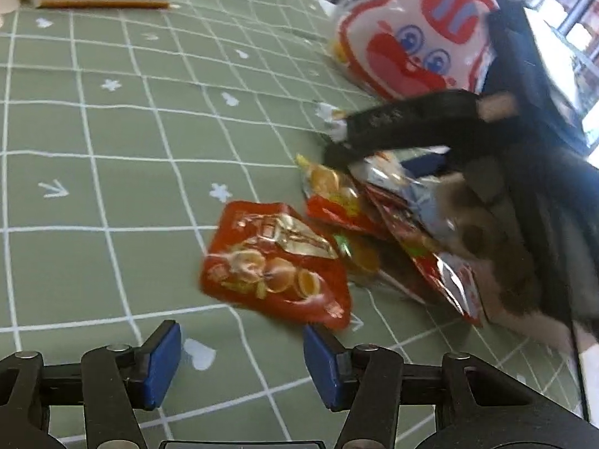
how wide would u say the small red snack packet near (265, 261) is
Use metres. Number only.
0.077
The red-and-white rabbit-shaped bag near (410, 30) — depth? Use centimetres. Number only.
43.3
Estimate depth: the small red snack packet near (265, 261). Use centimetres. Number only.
21.0
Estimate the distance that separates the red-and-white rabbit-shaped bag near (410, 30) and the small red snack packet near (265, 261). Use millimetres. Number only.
391
